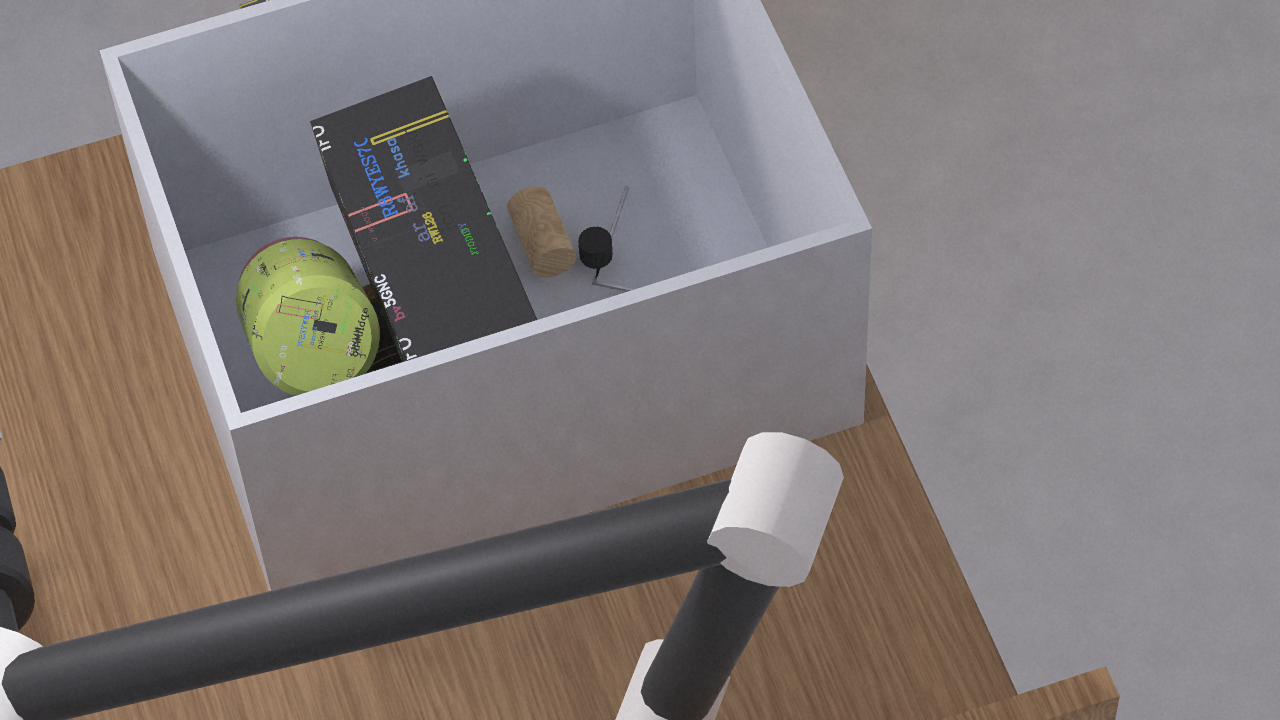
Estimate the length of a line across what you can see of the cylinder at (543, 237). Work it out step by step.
Real span ≈ 6.2 cm
Endpoints: (523, 189), (558, 273)
Span in the image = √((558 − 523)² + (273 − 189)²) = 91 px
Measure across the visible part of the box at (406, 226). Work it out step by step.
Real span ≈ 8.4 cm
Endpoints: (356, 247), (483, 196)
Span in the image = √((483 − 356)² + (247 − 196)²) = 137 px
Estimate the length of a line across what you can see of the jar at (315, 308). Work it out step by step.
Real span ≈ 7.5 cm
Endpoints: (247, 337), (362, 289)
Span in the image = √((362 − 247)² + (337 − 289)²) = 125 px
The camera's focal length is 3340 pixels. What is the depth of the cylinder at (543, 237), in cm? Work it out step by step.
Depth = focal length × real span ÷ span in the image = 3340 × 6.2 ÷ 91 = 227.6 cm
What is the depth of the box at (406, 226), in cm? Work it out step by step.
Depth = focal length × real span ÷ span in the image = 3340 × 8.4 ÷ 137 = 204.8 cm
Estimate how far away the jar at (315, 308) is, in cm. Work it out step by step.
Depth = focal length × real span ÷ span in the image = 3340 × 7.5 ÷ 125 = 200.4 cm
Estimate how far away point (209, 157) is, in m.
2.20
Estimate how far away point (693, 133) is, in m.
2.31
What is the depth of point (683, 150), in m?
2.31
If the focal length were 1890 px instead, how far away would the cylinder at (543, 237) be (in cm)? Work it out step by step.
Depth = focal length × real span ÷ span in the image = 1890 × 6.2 ÷ 91 = 128.8 cm
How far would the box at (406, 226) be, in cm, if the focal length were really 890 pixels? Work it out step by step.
Depth = focal length × real span ÷ span in the image = 890 × 8.4 ÷ 137 = 54.6 cm
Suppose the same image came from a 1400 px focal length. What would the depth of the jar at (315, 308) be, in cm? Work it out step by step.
Depth = focal length × real span ÷ span in the image = 1400 × 7.5 ÷ 125 = 84.0 cm
